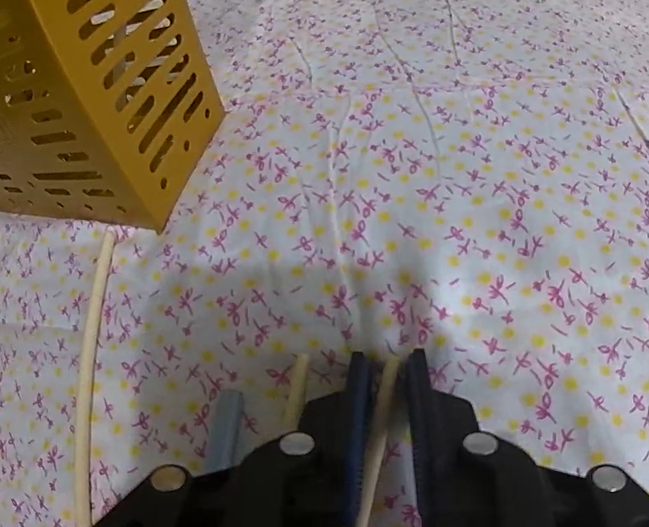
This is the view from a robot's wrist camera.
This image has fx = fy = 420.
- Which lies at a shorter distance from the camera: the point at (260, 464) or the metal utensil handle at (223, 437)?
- The point at (260, 464).
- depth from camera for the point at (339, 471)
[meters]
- 0.076 m.
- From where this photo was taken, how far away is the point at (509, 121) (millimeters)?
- 166 mm.
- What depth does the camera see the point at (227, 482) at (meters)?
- 0.076 m.
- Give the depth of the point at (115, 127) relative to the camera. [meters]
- 0.133 m.
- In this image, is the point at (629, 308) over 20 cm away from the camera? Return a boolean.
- False
